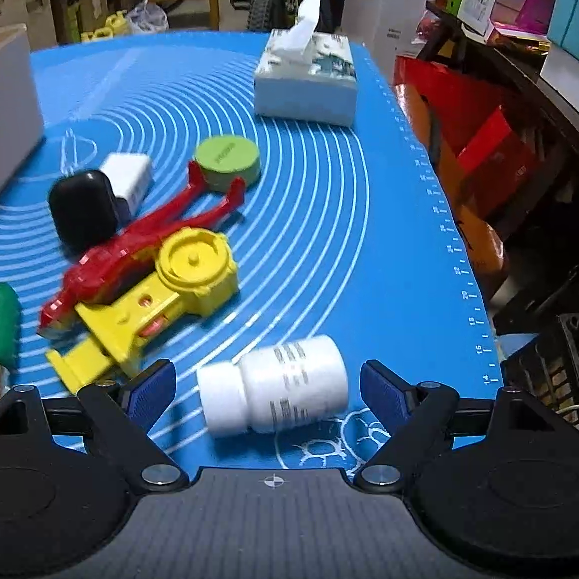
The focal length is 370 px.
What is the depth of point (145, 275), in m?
0.199
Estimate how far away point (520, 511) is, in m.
0.040
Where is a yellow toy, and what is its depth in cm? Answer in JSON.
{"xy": [194, 278], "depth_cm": 18.6}
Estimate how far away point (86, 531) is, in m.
0.040
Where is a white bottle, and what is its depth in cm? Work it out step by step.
Position in the image: (294, 384)
Edges: (202, 405), (346, 373)
Apparent size = sqrt((346 - 202)**2 + (405 - 373)**2) = 148 px
Physical size ~ 6.0 cm
Distance = focal length * physical size / apparent size = 370 * 6.0 / 148 = 15.0 cm
